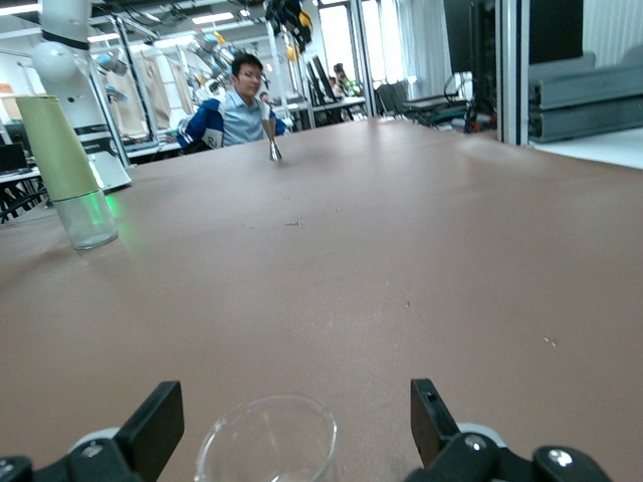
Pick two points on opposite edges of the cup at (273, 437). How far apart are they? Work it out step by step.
Physical span ≈ 7.6 cm
Edge pixels: (205, 437), (336, 437)
Span in the image = 336 - 205 = 131 px
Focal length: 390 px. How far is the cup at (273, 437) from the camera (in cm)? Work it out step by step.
Distance from the camera = focal length × physical span / span in the image = 390 × 7.6 / 131 = 22.6 cm
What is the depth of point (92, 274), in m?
0.513
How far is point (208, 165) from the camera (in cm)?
132.7
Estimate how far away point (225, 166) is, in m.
1.227
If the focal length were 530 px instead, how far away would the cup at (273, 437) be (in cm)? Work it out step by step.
Distance from the camera = focal length × physical span / span in the image = 530 × 7.6 / 131 = 30.7 cm
